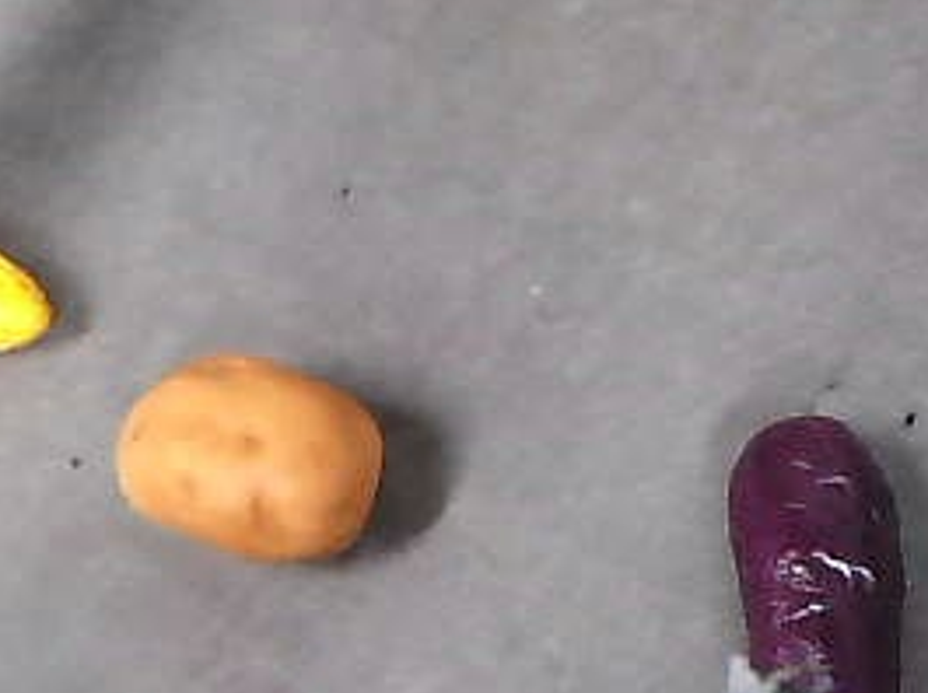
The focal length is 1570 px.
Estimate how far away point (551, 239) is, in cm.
53.0
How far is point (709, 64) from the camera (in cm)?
53.7
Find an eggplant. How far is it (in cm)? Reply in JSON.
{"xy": [817, 572], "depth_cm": 40.1}
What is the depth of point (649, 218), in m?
0.519
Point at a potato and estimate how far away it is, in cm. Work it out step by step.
Position in the image: (246, 460)
Edge pixels: (128, 416), (374, 498)
Size in the image = sqrt((374 - 128)^2 + (498 - 416)^2) = 259 px
Actual size ≈ 8.5 cm
Distance from the camera = focal length * actual size / size in the image = 1570 * 8.5 / 259 = 51.5 cm
